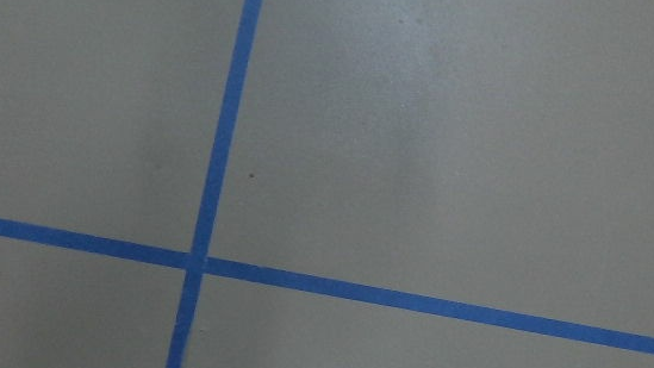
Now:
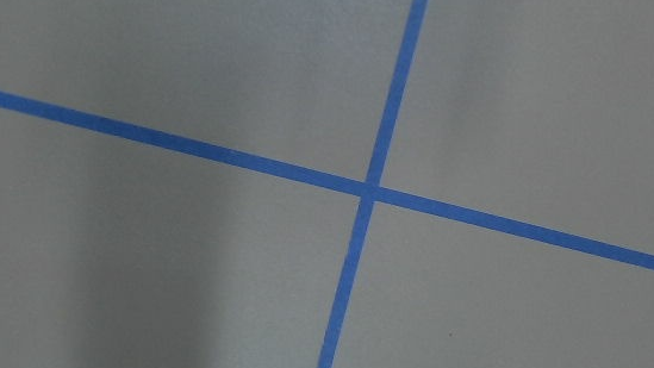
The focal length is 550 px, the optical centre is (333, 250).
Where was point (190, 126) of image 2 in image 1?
[642, 323]
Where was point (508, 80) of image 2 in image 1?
out of view
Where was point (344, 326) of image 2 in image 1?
out of view
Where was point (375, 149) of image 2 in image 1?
out of view
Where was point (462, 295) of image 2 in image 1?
out of view
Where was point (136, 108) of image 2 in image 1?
[588, 309]
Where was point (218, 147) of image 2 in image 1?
out of view
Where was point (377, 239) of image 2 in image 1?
out of view
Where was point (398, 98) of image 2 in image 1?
out of view
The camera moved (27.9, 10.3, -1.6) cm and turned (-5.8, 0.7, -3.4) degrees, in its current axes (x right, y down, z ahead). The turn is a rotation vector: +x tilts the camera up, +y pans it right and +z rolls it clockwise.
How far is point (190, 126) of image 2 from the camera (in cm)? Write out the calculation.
In image 1: (642, 323)
Lens distortion: small
Corrected for the turn = (642, 323) rotated by (5.8, -0.7, 3.4) degrees = (627, 284)
Disparity in x = 627 - 190 = 437 px
Pixels from centre = 627 - 333 = 294 px
Depth = (focal length × move right - pixels from centre × move ahead) / disparity = (550 × 27.9 - 294 × (-1.6)) / 437 = (15345 - (-470.4)) / 437 = 15815.4 / 437 = 36.2 cm
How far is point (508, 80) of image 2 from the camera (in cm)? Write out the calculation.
In image 1: out of view, so can't triangulate
Depth by eye ≈ 37.5 cm
